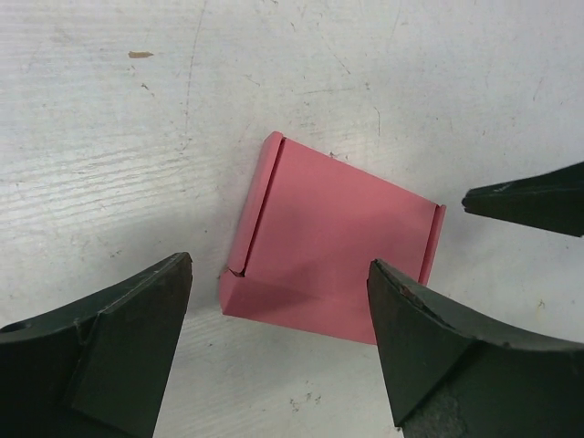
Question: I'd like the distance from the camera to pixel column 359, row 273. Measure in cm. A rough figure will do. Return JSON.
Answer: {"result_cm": 23}

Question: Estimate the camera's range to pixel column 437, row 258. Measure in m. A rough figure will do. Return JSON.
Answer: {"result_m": 0.27}

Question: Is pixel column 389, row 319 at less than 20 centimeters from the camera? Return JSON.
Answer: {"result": true}

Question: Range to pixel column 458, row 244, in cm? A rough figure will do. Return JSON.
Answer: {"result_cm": 28}

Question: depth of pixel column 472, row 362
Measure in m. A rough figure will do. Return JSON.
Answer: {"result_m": 0.06}

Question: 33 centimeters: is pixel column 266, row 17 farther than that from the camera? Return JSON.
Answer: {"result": false}

